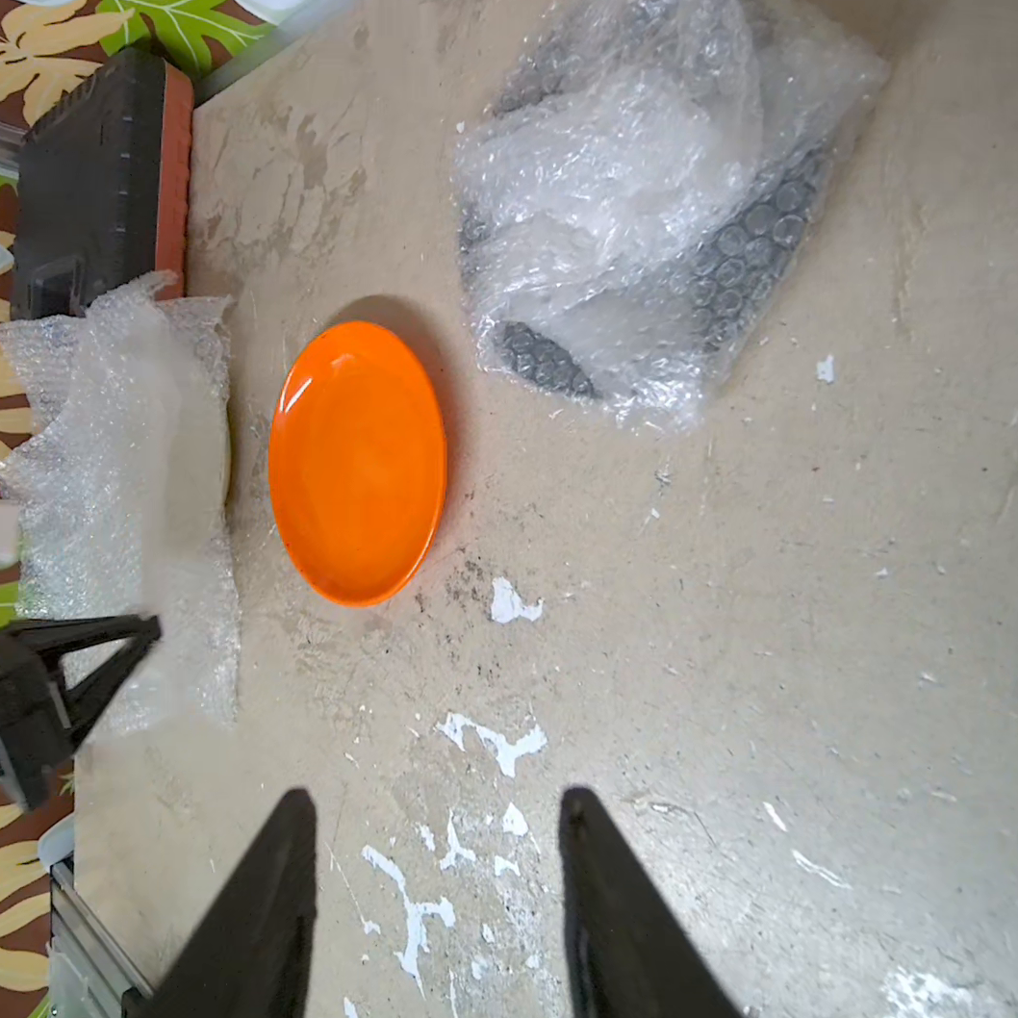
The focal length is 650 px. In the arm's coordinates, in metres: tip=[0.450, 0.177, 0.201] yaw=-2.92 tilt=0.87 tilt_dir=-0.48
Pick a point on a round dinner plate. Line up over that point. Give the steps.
Round dinner plate: at (360, 434)
Where the gripper would land: (782, 636)
Gap right in the image ~ -0.218 m
Gap up in the image ~ 0.080 m
Image right, in the arm's axes = (cos(yaw), sin(yaw)) = (cos(-2.92), sin(-2.92)) = (-0.976, -0.220)
Image up, in the arm's axes = (-sin(yaw), cos(yaw)) = (0.220, -0.976)
Move = gap right * image right + gap up * image up = -0.218 * (-0.976, -0.220) + 0.080 * (0.220, -0.976) = (0.230, -0.030) m
Goal = tip + move = (0.450, 0.177) + (0.230, -0.030) = (0.680, 0.147) m
Distance to move = sqrt(0.230**2 + (-0.030)**2) = 0.232 m
Already lined up (within 0.02 m)? 0.232 >= 0.02, so no
